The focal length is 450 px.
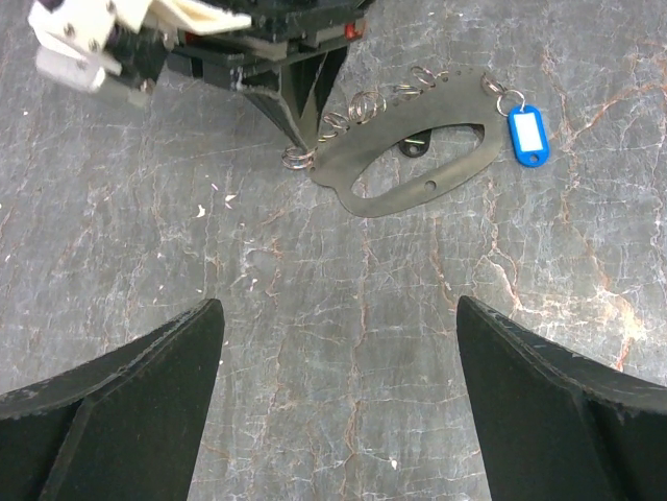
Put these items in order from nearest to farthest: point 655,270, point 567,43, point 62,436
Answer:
point 62,436, point 655,270, point 567,43

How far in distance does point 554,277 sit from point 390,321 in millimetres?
107

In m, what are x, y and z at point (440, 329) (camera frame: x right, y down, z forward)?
(0.068, 0.050, 0.286)

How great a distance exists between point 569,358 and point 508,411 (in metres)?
0.019

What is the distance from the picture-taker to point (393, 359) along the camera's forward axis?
0.286 metres

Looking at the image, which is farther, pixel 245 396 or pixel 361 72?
pixel 361 72

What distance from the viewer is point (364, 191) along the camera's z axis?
0.328 m

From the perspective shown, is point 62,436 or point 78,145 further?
point 78,145

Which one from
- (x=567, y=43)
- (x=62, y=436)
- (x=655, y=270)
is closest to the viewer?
(x=62, y=436)

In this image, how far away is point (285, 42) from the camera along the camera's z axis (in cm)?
19.8

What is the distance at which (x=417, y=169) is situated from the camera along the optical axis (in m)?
0.324

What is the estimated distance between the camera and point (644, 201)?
0.923ft

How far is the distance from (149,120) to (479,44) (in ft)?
0.930

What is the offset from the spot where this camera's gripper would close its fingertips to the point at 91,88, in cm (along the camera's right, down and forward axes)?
(-9.2, -8.0, 2.1)

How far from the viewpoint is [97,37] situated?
0.491 feet

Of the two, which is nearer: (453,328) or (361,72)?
(453,328)

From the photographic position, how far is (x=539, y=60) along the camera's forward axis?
330 mm

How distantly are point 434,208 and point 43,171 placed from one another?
0.346 meters

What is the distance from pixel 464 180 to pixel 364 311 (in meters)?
0.115

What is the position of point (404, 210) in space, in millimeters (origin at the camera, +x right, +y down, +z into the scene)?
(50, -28, 317)

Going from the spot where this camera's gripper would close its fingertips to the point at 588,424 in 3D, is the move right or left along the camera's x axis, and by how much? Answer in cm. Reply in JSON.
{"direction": "right", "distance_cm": 3.8}

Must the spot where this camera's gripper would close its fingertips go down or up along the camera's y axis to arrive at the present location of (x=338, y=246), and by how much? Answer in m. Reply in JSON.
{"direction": "up", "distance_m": 0.022}

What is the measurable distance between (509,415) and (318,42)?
205mm

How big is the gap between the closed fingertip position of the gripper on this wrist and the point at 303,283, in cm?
16.9

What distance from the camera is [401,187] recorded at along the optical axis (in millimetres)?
322

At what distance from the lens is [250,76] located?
21.6 centimetres

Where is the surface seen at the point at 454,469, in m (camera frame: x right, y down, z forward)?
(0.071, 0.127, 0.259)
